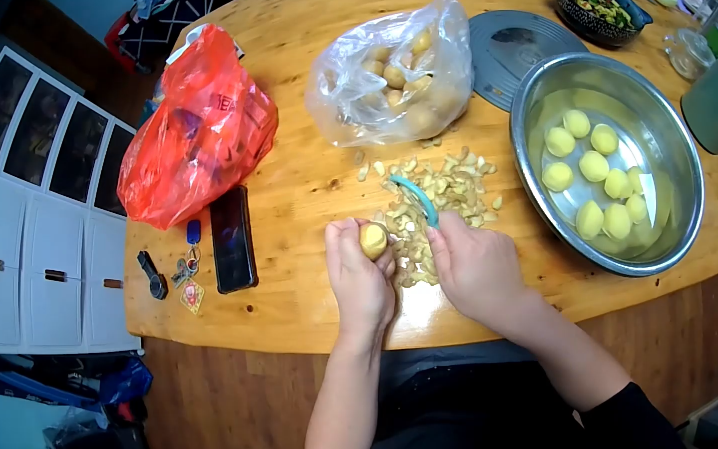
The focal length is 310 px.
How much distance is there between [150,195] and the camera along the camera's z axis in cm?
39.5

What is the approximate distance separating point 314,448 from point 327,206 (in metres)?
0.348

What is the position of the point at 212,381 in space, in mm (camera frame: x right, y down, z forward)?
(-743, 753, 1252)

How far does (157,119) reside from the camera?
1.321 ft

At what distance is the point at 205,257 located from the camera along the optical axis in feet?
1.625

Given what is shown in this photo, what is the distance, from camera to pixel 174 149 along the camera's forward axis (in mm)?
425

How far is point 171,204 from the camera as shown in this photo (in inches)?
16.62

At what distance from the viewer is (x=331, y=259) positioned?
1.100 ft

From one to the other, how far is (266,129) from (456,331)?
1.413ft

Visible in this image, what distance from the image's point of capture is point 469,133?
0.418 m

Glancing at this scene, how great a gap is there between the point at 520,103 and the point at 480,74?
169 millimetres

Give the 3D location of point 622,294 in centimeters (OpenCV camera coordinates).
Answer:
(36.6, 9.5, 30.5)

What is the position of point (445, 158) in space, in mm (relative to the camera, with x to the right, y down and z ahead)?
(121, -95, 417)

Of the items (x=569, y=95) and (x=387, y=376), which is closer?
(x=569, y=95)

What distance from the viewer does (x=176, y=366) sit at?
1.301 meters

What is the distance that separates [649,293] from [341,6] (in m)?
0.797

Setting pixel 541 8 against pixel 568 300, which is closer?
pixel 568 300

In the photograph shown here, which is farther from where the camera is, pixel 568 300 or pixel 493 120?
pixel 493 120

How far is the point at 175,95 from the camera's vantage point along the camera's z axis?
37.0 cm

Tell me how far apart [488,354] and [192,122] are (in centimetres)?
61.2

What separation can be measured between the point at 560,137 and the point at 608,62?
5.61 inches
